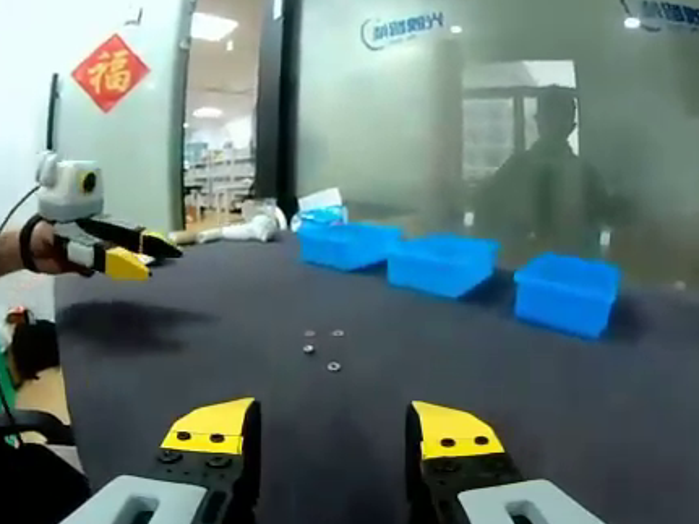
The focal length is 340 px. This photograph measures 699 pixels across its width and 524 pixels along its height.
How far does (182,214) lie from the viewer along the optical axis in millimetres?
1719

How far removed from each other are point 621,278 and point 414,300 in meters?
0.429

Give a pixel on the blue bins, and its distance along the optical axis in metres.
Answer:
(445,265), 0.417 metres

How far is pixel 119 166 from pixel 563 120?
1831 millimetres

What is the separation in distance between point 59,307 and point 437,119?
77.1 centimetres

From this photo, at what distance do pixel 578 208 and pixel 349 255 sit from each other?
43.4 cm

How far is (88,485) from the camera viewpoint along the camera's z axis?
0.365 ft

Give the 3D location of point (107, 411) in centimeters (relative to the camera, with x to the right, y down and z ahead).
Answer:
(-16.2, 10.5, 17.5)

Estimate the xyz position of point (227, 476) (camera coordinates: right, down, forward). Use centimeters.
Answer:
(-2.7, 4.9, 6.3)

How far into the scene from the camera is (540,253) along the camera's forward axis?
0.599 meters

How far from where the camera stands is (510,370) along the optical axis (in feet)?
0.833

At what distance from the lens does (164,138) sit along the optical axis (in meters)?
1.550

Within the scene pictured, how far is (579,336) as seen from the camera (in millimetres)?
302

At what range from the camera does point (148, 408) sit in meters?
0.189

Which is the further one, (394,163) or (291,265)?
(394,163)

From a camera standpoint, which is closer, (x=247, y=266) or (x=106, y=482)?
(x=106, y=482)

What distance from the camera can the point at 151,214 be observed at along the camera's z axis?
1.596m

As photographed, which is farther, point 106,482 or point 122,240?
point 122,240
